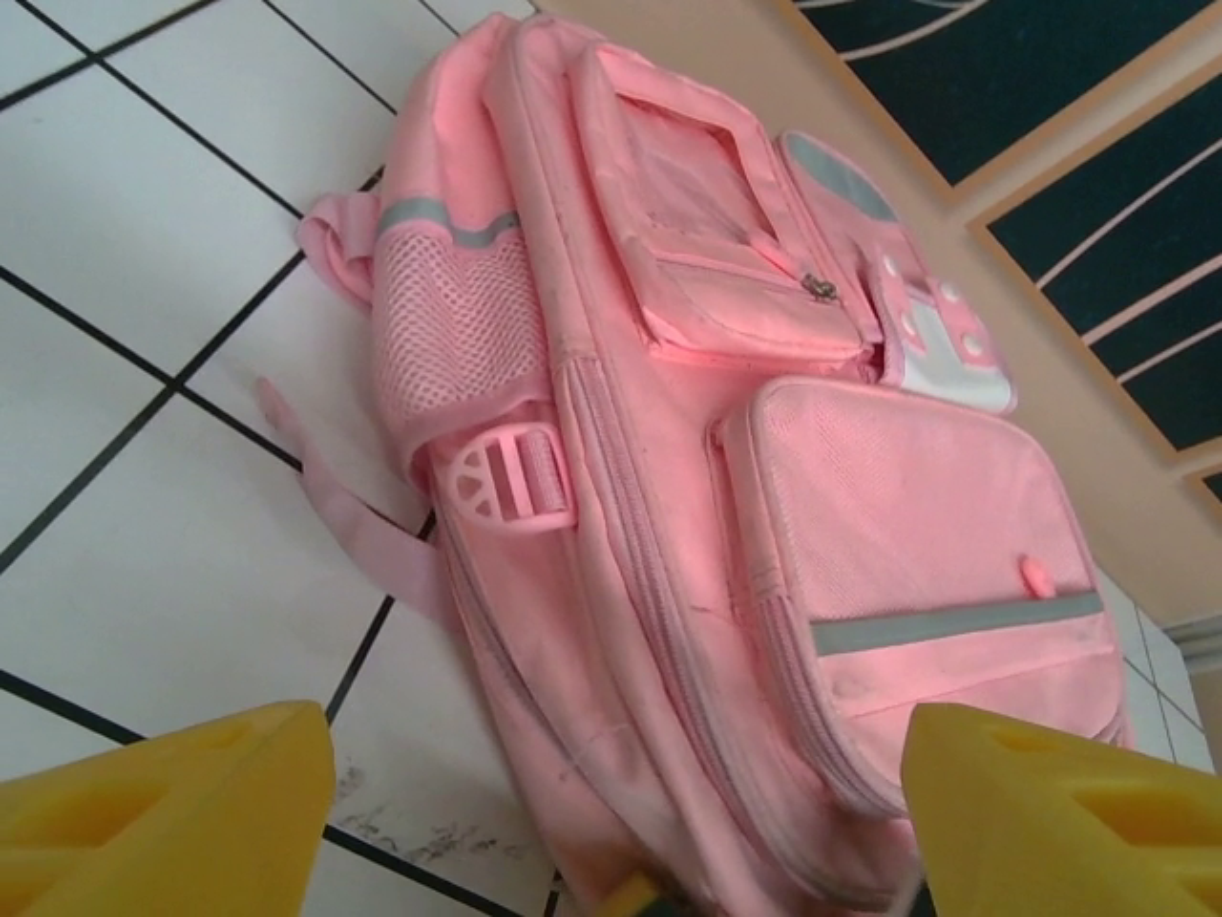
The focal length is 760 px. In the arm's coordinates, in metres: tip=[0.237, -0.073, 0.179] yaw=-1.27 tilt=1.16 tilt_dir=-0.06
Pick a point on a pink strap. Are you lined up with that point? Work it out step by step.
Pink strap: pixel (337, 234)
Spot straight below the gripper: (218, 846)
Gap right in the image ≈ -0.018 m (measured in the arm's xy plane; from this camera angle, the point appears right of the landing spot)
Gap up in the image ≈ 0.223 m
Image right, in the arm's axes = (cos(yaw), sin(yaw)) = (cos(-1.27), sin(-1.27)) = (0.296, -0.955)
Image up, in the arm's axes = (-sin(yaw), cos(yaw)) = (0.955, 0.296)
Move = gap right * image right + gap up * image up = -0.018 * (0.296, -0.955) + 0.223 * (0.955, 0.296) = (0.208, 0.083) m
New position = tip + move = (0.237, -0.073) + (0.208, 0.083) = (0.445, 0.010) m
Distance to move = sqrt(0.208^2 + 0.083^2) = 0.224 m
Lined up (within 0.02 m)? 0.224 >= 0.02, so no
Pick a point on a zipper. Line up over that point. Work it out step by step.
Zipper: pixel (625, 511)
Spot straight below the gripper: (218, 846)
Gap right in the image ≈ 0.062 m
Gap up in the image ≈ 0.084 m
Image right, in the arm's axes = (cos(yaw), sin(yaw)) = (cos(-1.27), sin(-1.27)) = (0.296, -0.955)
Image up, in the arm's axes = (-sin(yaw), cos(yaw)) = (0.955, 0.296)
Move = gap right * image right + gap up * image up = 0.062 * (0.296, -0.955) + 0.084 * (0.955, 0.296) = (0.099, -0.034) m
New position = tip + move = (0.237, -0.073) + (0.099, -0.034) = (0.336, -0.107) m
Distance to move = sqrt(0.099^2 + (-0.034)^2) = 0.105 m
Lined up before moving (within 0.02 m)? 0.105 >= 0.02, so no
